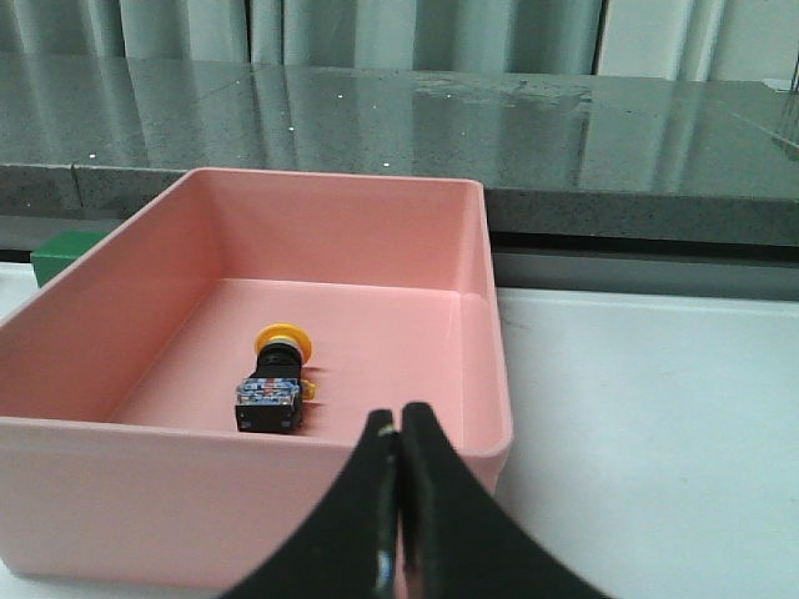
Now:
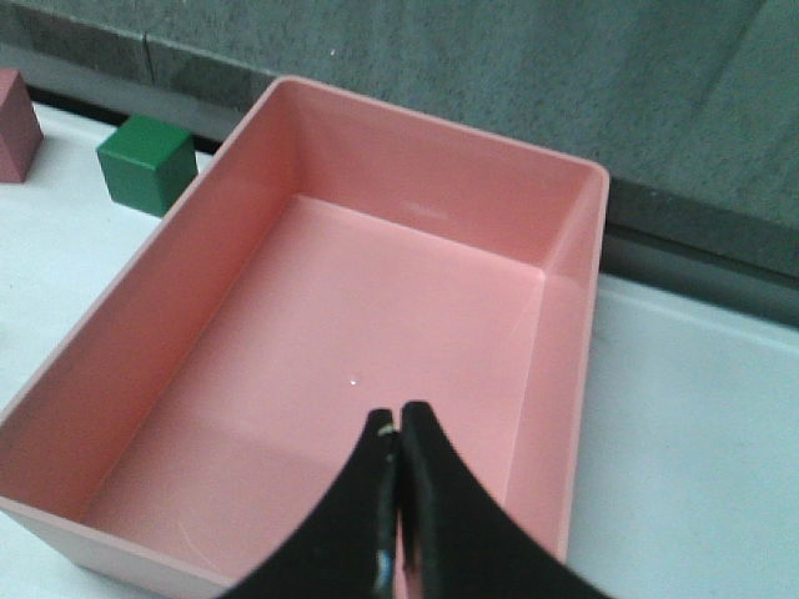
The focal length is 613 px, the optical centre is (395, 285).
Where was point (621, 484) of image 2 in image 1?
[568, 420]
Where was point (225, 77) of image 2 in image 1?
[146, 185]
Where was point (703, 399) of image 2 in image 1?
[622, 352]
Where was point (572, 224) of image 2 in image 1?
[466, 236]
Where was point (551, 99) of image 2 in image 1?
[425, 160]
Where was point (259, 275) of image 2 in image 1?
[196, 334]
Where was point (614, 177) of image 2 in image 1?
[487, 188]
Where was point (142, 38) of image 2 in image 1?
[70, 166]
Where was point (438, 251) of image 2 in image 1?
[361, 294]
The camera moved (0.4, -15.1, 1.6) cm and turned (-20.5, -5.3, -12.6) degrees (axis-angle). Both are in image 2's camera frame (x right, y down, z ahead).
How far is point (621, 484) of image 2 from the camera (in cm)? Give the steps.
In image 1: (568, 420)
Lens distortion: small
With the camera's turn undone = (568, 420) rotated by (20.5, 5.3, 12.6) degrees = (616, 241)
Shift in y = 241 - 484 = -243 px
Pixels from centre = 241 - 285 = -44 px
Depth = (focal length * move down - pixels from centre * move ahead) / shift = (613 * (-15.1) - (-44) * 1.6) / (-243) = (-9256.3 - (-70.4)) / (-243) = -9185.9 / (-243) = 37.8 cm
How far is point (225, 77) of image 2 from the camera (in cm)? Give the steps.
In image 1: (146, 185)
Lens distortion: small
With the camera's turn undone = (146, 185) rotated by (20.5, 5.3, 12.6) degrees = (235, -111)
Shift in y = -111 - 77 = -188 px
Pixels from centre = -111 - 285 = -396 px
Depth = (focal length * move down - pixels from centre * move ahead) / shift = (613 * (-15.1) - (-396) * 1.6) / (-188) = (-9256.3 - (-633.6)) / (-188) = -8622.7 / (-188) = 45.9 cm
